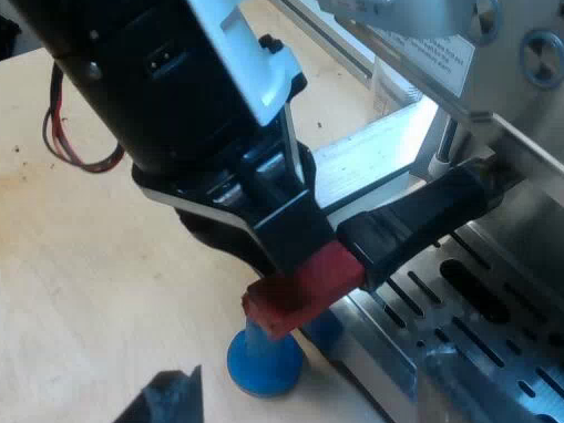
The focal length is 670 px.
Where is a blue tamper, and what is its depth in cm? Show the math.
Position in the image: (265, 359)
Opposite edges: (229, 349), (299, 375)
Apparent size = sqrt((299 - 229)^2 + (375 - 349)^2) = 75 px
Actual size: about 5.0 cm
Depth = focal length * actual size / apparent size = 670 * 5.0 / 75 = 44.7 cm
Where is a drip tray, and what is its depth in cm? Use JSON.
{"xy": [484, 309], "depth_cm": 43.8}
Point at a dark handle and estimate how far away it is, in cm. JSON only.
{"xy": [418, 220], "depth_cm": 29.2}
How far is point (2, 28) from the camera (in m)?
1.735
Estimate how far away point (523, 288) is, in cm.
44.8
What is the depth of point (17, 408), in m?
0.436
